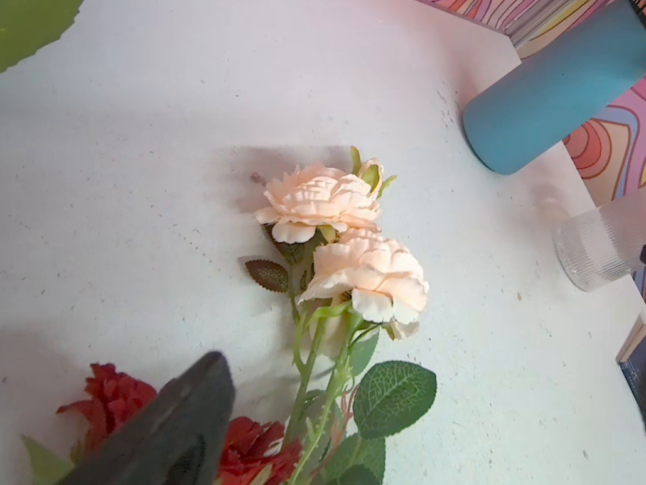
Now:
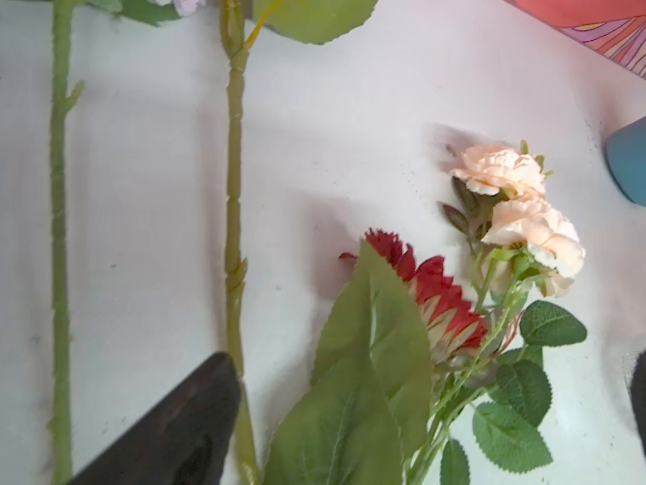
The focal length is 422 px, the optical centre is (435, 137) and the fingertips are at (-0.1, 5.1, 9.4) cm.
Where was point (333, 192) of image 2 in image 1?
[40, 309]
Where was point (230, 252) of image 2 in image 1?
out of view
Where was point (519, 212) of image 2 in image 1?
[341, 257]
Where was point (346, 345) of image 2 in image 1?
out of view
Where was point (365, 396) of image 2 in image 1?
out of view
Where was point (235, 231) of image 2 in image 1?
out of view
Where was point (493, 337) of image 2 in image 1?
[318, 437]
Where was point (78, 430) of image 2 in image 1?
out of view
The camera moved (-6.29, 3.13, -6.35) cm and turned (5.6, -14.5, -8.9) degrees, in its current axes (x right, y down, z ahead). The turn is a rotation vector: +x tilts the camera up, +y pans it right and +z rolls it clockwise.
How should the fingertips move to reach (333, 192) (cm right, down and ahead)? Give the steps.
Match in image 1: (40, 309)
Lens distortion: small
Corrected for the turn = (40, 309) rotated by (-5.6, 14.5, 8.9) degrees = (175, 276)
Disparity in x = 175 - 333 = -158 px
Pixels from centre = 175 - 435 = -260 px
Depth = (focal length * move right - pixels from centre * move ahead) / disparity = (422 * (-6.29) - (-260) * (-6.35)) / (-158) = (-2654.38 - 1651) / (-158) = -4305.38 / (-158) = 27.2 cm
Right of the camera: about -6.6 cm
Down from the camera: about 3.3 cm
Offset = (right, down, depth) - fingertips = (-6.6, 3.3, 27.2) - (-0.1, 5.1, 9.4) = (-6.5, -1.8, 17.8) cm
Is that point where the fingertips would close? no
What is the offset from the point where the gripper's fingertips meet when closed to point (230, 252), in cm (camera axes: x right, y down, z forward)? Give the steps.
Match in image 1: out of view, so can't triangulate
Estimated depth: about 20.9 cm
Right of the camera: about -10.2 cm
Down from the camera: about 5.3 cm
Offset = (right, down, depth) - fingertips = (-10.2, 5.3, 20.9) - (-0.1, 5.1, 9.4) = (-10.1, 0.2, 11.5) cm
Is that point where the fingertips would close? no
